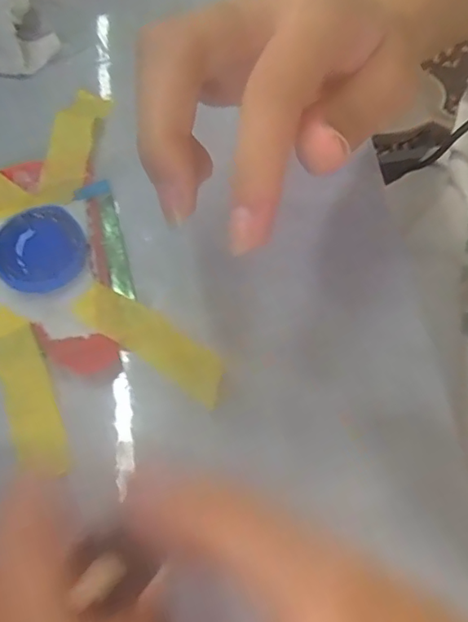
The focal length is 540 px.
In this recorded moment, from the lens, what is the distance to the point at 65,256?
0.23 m

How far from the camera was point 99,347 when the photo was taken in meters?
0.22

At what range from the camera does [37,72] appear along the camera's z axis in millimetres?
278

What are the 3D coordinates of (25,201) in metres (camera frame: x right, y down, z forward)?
(-0.095, -0.050, 0.246)

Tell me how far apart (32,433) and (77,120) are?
0.485 ft

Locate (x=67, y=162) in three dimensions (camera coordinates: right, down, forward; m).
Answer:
(-0.079, -0.071, 0.256)

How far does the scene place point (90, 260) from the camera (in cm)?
23.7

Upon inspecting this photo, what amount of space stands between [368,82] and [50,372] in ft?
0.53

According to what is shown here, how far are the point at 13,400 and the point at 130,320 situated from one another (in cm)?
5.6

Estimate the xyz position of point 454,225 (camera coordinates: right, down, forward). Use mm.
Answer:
(158, -62, 380)

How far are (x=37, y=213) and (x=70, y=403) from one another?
84 mm

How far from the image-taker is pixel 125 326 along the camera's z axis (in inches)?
8.99

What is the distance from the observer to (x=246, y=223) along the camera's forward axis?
5.83 inches

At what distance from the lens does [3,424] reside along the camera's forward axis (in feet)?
0.71

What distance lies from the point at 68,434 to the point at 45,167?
0.406 ft

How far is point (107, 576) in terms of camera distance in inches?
4.45

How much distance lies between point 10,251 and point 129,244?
0.05m

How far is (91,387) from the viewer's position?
22.0cm
